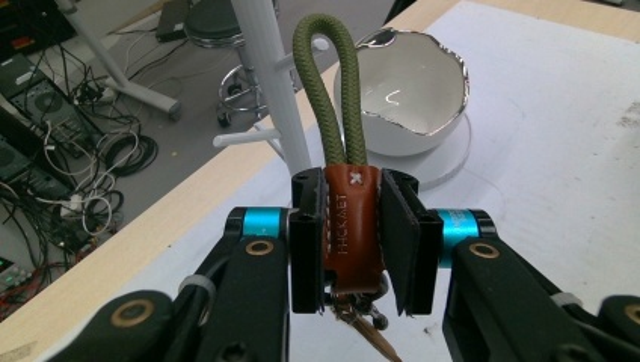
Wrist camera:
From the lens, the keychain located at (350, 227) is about ten centimetres away.
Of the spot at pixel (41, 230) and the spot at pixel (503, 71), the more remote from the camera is the spot at pixel (41, 230).
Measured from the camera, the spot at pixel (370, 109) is thirty-seven centimetres away.
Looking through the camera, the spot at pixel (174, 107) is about one hundred forty-four centimetres away.
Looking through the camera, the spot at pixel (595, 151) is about thirty-five centimetres away.
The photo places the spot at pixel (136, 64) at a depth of one hundred eighty centimetres.
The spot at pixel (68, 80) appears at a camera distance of one hundred sixty-five centimetres.
